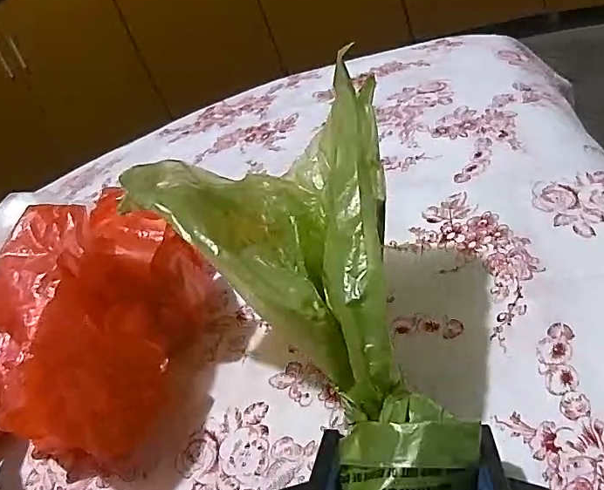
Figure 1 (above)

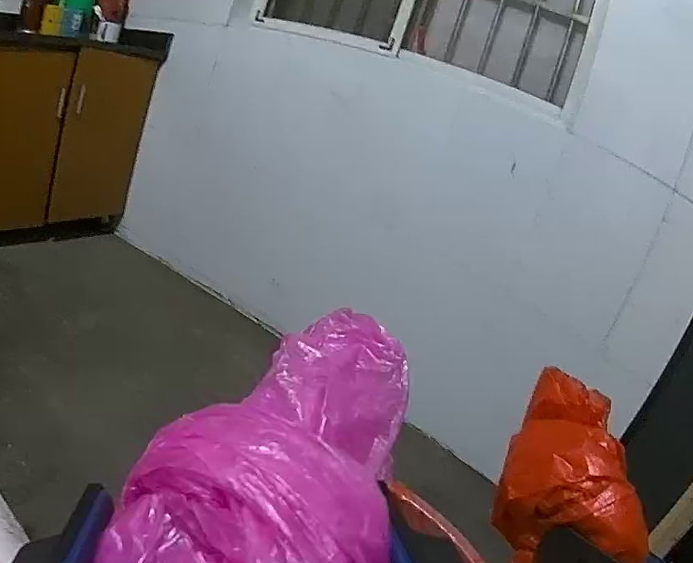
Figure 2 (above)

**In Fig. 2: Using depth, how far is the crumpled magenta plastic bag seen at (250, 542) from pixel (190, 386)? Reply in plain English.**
1243mm or so.

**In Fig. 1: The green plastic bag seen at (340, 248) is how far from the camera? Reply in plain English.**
117mm or so.

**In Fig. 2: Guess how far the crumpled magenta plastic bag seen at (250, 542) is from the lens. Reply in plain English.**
The camera is 81mm from the crumpled magenta plastic bag seen at (250, 542).

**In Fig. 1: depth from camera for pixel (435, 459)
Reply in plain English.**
About 93mm.

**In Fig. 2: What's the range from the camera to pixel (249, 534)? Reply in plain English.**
Pixel (249, 534) sits about 82mm away.

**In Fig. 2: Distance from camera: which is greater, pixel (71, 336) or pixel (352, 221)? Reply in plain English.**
Pixel (352, 221), by depth.

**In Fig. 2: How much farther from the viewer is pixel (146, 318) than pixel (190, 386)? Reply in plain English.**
About 217mm.

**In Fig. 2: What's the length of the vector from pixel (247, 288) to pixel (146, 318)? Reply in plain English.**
I'd say 381mm.

